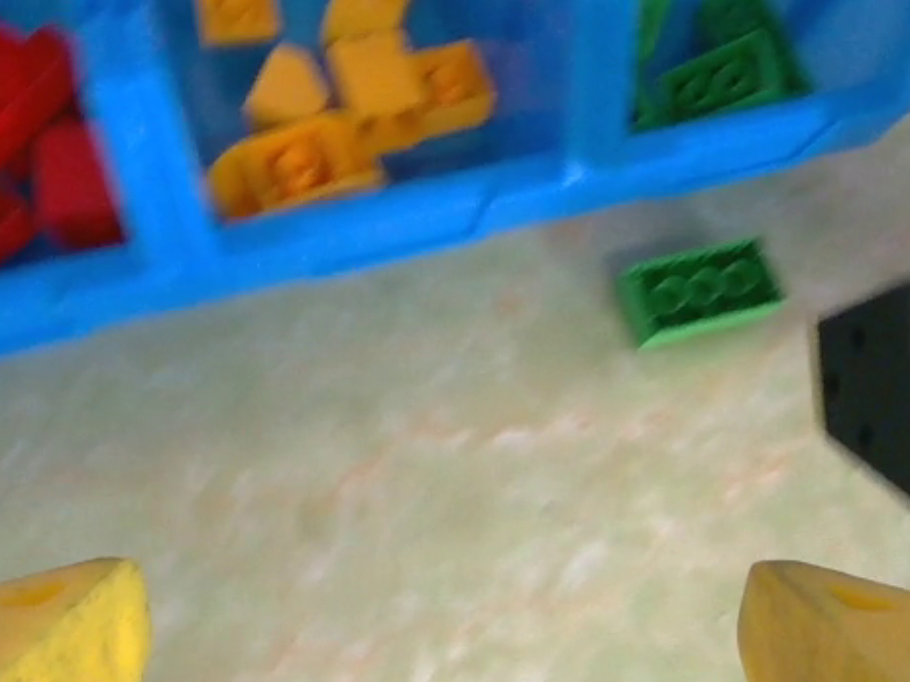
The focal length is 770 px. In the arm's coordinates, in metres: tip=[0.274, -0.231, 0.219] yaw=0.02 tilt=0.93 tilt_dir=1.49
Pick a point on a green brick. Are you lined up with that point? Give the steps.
Green brick: at (681, 295)
Where the gripper would land if lowered vertically: (368, 612)
Gap right in the picture ~ 0.123 m
Gap up in the picture ~ 0.125 m
Picture right, in the arm's axes = (cos(yaw), sin(yaw)) = (cos(0.02), sin(0.02)) = (1.000, 0.020)
Picture up, in the arm's axes = (-sin(yaw), cos(yaw)) = (-0.020, 1.000)
Move = gap right * picture right + gap up * picture up = 0.123 * (1.000, 0.020) + 0.125 * (-0.020, 1.000) = (0.120, 0.127) m
New position = tip + move = (0.274, -0.231) + (0.120, 0.127) = (0.394, -0.104) m
Length of the move = sqrt(0.120**2 + 0.127**2) = 0.175 m
Lined up (within 0.02 m)? 0.175 >= 0.02, so no
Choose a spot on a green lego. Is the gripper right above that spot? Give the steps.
Green lego: at (730, 14)
Where the gripper would land if lowered vertically: (368, 612)
Gap right in the picture ~ 0.158 m
Gap up in the picture ~ 0.270 m
Picture right, in the arm's axes = (cos(yaw), sin(yaw)) = (cos(0.02), sin(0.02)) = (1.000, 0.020)
Picture up, in the arm's axes = (-sin(yaw), cos(yaw)) = (-0.020, 1.000)
Move = gap right * picture right + gap up * picture up = 0.158 * (1.000, 0.020) + 0.270 * (-0.020, 1.000) = (0.153, 0.273) m
New position = tip + move = (0.274, -0.231) + (0.153, 0.273) = (0.427, 0.042) m
Length of the move = sqrt(0.153**2 + 0.273**2) = 0.313 m
Lined up (within 0.02 m)? 0.313 >= 0.02, so no
